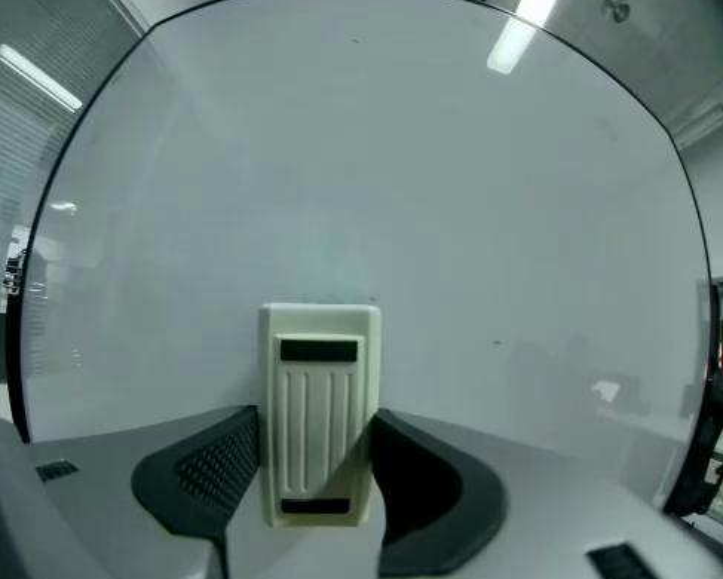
Depth reading at the point at column 312, row 98 (cm)? 16.6 cm
Which is nearer in depth, the point at column 158, row 221 or the eraser seen at column 321, row 371? The eraser seen at column 321, row 371
Who's closer to the camera, the point at column 296, row 367 or the point at column 406, row 107? The point at column 296, row 367
how far between the eraser seen at column 321, row 371 and the point at column 158, row 221
I need it in cm. 16.7 cm
